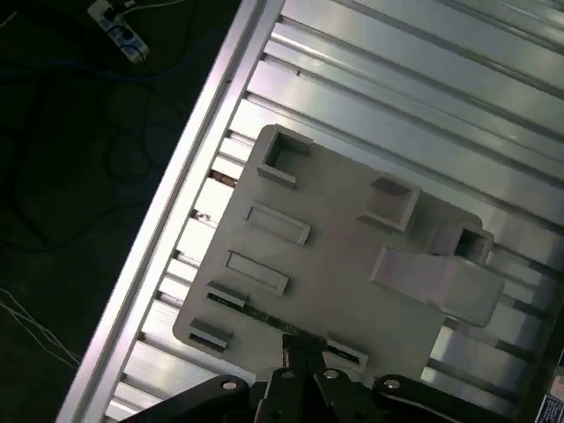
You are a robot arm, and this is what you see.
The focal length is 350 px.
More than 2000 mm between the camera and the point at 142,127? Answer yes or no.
No.
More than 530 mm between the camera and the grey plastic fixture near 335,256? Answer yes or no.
No.
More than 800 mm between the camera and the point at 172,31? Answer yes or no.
Yes.
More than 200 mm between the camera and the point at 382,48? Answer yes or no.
Yes.
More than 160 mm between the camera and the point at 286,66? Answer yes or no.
Yes.
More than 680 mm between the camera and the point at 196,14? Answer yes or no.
Yes.
